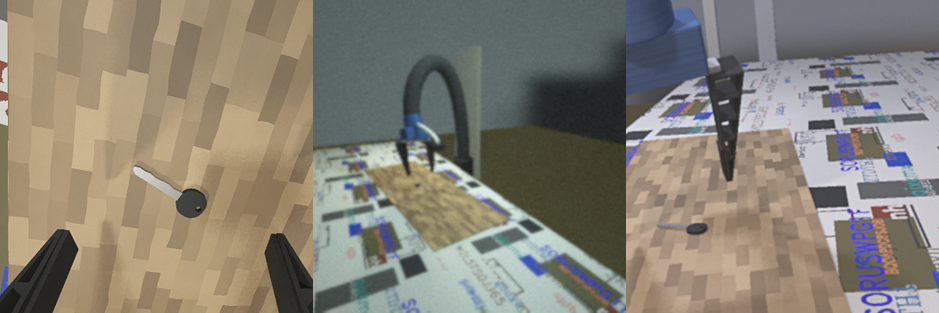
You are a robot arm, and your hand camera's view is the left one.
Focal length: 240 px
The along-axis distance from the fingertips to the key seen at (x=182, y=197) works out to 3.7 centimeters.
